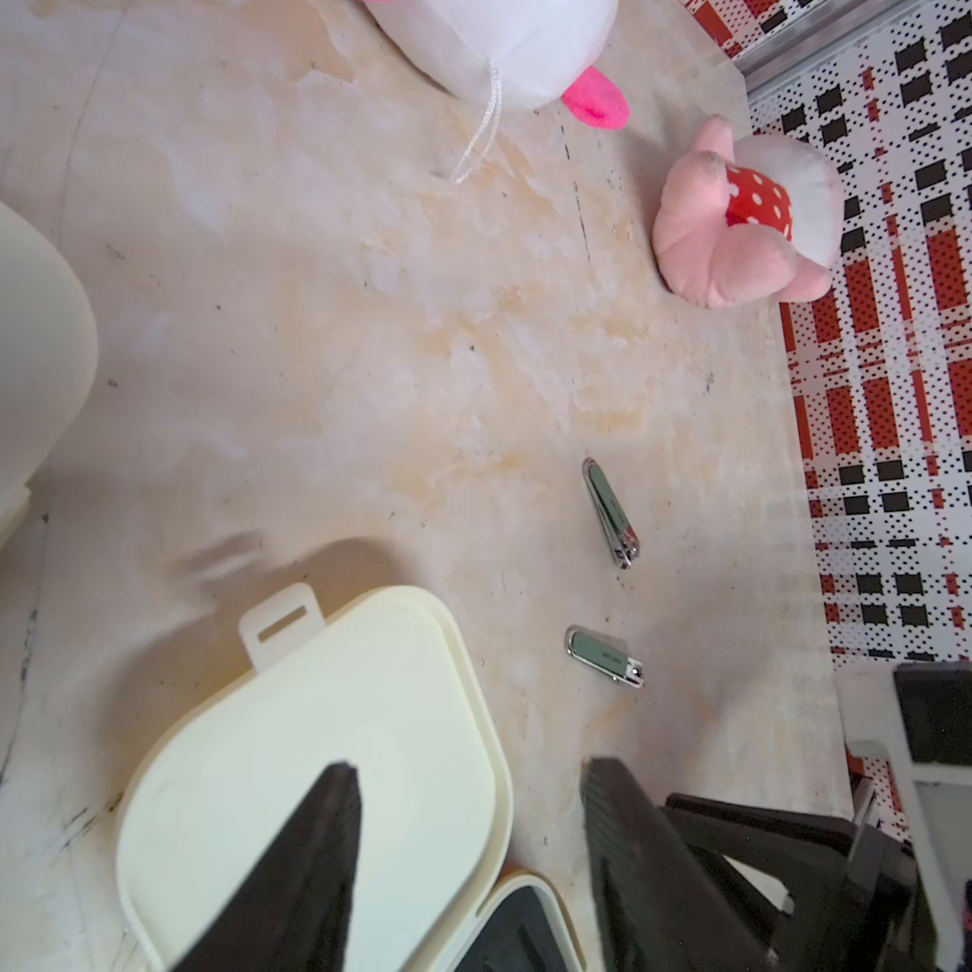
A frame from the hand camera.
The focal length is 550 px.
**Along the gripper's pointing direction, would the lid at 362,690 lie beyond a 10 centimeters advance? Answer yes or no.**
No

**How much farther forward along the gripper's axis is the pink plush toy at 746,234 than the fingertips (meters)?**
0.268 meters along the approach axis.

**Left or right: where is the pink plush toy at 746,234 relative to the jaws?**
It's right for the pink plush toy at 746,234.

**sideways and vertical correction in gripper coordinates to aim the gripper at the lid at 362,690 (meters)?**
The in-plane displacement from the gripper axis to the lid at 362,690 amounts to 0.033 meters to the left and 0.045 meters down.

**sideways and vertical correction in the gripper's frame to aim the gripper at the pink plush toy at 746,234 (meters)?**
It's 0.156 meters to the right and 0.065 meters up.

